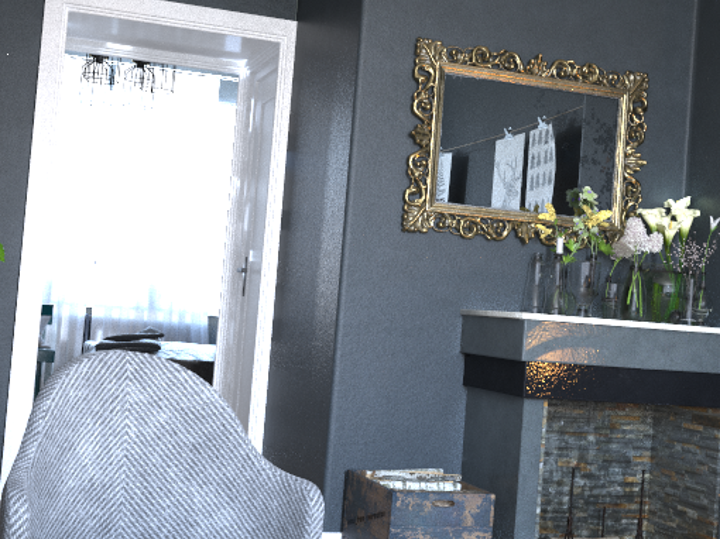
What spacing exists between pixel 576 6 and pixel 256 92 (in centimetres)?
219

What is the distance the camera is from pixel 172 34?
247 inches

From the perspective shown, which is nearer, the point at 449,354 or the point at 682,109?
the point at 449,354

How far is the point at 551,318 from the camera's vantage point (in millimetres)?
4436

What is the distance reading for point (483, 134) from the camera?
5.01 m

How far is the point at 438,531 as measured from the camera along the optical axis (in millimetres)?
4332

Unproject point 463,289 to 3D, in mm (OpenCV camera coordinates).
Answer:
(416, 82, 4998)

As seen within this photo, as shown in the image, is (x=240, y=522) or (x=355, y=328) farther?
(x=355, y=328)

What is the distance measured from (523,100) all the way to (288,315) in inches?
56.4

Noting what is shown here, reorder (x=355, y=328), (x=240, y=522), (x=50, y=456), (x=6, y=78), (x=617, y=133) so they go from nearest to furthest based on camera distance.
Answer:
1. (x=50, y=456)
2. (x=240, y=522)
3. (x=355, y=328)
4. (x=617, y=133)
5. (x=6, y=78)

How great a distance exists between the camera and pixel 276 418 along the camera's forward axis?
5667 millimetres

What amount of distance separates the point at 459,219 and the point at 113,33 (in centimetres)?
236

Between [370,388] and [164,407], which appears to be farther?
[370,388]

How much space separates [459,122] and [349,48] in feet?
1.74

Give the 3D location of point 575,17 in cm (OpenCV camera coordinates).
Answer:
(90, -105, 515)

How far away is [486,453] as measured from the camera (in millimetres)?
4756

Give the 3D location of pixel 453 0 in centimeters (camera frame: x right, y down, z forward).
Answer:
(38, -108, 500)

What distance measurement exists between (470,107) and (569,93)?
0.45 meters

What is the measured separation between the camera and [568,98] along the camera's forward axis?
5.12 metres

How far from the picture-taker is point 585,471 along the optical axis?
5.10m

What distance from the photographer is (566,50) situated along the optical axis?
514 centimetres

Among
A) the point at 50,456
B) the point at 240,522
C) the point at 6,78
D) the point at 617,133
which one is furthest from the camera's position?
the point at 6,78

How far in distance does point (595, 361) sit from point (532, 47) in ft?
4.57
